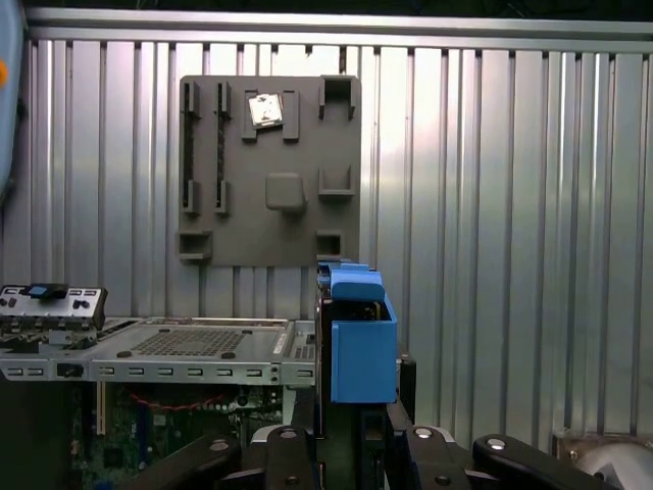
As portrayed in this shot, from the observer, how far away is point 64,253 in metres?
0.472

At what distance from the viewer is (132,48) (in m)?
0.468

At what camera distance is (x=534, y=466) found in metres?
0.095

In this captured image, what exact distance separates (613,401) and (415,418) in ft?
0.787

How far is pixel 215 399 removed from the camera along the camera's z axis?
0.448 metres

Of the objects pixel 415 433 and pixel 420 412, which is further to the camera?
pixel 420 412

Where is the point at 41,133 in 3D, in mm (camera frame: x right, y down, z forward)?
(-334, -137, 467)

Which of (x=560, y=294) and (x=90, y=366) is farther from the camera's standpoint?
(x=560, y=294)

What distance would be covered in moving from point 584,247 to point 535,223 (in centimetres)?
6.7

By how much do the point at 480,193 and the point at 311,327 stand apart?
0.252 meters

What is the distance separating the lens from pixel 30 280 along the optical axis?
0.471m

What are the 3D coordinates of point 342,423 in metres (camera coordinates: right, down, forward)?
(0.005, 0.052, 0.122)

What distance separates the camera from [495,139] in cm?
47.6

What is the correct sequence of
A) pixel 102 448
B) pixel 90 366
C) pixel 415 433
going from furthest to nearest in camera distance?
pixel 102 448 → pixel 90 366 → pixel 415 433

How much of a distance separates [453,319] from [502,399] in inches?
4.49

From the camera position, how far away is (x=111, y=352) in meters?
0.319

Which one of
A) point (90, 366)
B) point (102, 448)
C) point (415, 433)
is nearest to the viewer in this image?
point (415, 433)

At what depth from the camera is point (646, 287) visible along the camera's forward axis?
1.573 feet

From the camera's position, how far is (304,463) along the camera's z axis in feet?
0.307

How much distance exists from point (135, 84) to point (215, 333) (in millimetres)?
310

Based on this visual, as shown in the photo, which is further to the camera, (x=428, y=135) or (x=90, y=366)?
(x=428, y=135)

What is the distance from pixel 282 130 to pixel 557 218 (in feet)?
1.122

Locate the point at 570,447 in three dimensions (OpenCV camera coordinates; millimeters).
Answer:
(289, 233, 471)
